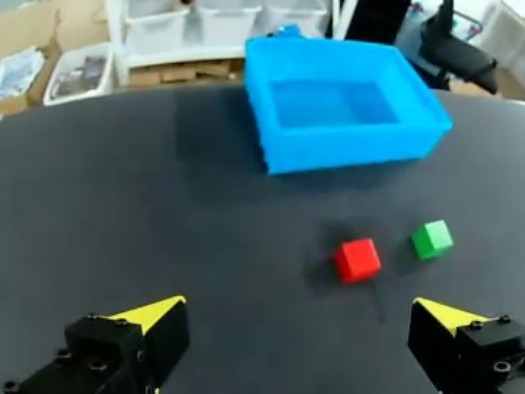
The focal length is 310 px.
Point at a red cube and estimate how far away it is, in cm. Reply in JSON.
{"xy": [359, 261], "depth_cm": 26.8}
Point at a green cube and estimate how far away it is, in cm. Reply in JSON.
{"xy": [433, 240], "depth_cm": 29.7}
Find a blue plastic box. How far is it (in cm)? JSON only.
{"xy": [336, 102], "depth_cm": 41.9}
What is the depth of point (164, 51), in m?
1.299
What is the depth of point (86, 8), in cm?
170.1
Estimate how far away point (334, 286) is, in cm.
27.9
